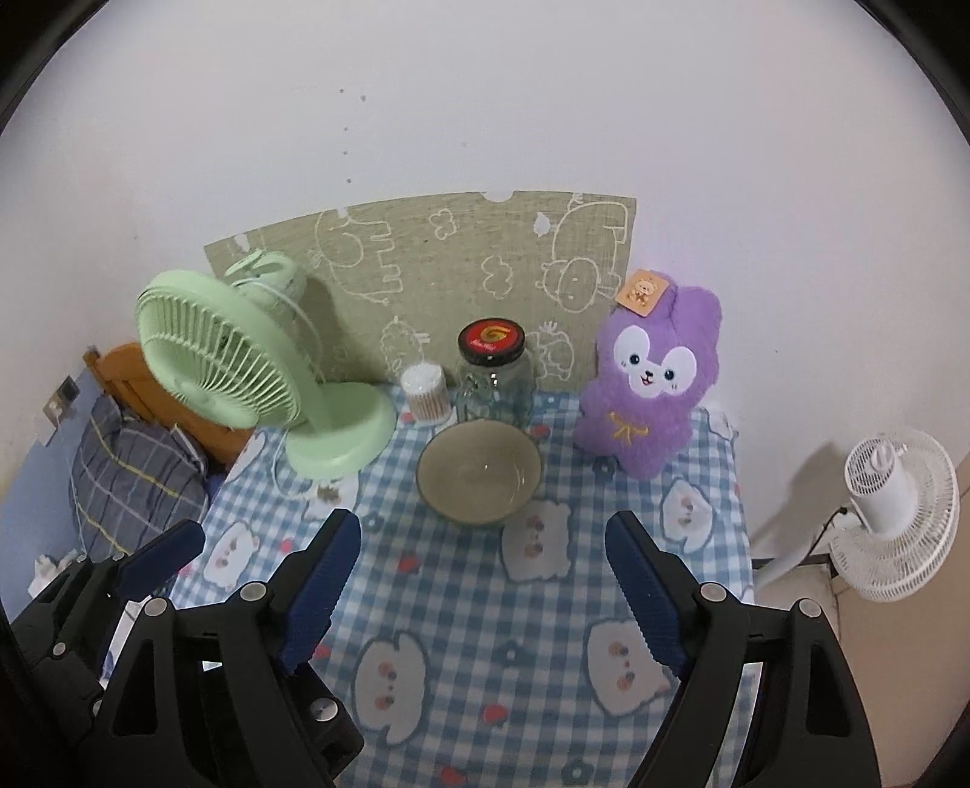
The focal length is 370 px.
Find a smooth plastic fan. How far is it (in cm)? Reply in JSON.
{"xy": [243, 376], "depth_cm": 27.1}
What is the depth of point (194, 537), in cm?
13.3
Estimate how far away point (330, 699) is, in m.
0.061
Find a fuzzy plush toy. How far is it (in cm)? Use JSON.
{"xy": [649, 394], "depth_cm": 35.3}
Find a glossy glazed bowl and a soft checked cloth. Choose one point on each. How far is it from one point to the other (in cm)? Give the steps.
Glossy glazed bowl: pixel (478, 479), depth ≈ 40.8 cm
Soft checked cloth: pixel (461, 594), depth ≈ 34.9 cm
Difference across the image ≈ 11.2 cm
Depth difference = 40.8 - 34.9 = 5.9 cm
Distance = √(difference across the image² + depth difference²) = √(11.2² + 5.9²) = 12.7 cm
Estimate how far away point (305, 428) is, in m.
0.497
